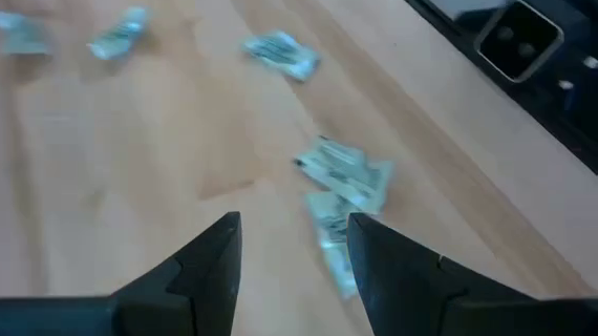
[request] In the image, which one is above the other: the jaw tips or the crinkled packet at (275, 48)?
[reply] the crinkled packet at (275, 48)
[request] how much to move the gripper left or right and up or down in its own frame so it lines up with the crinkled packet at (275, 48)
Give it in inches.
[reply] 0.1 to the left, then 2.1 up
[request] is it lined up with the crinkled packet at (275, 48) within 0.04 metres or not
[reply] nope
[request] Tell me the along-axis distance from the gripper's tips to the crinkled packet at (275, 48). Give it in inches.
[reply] 6.9
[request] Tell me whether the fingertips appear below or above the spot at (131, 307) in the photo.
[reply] above
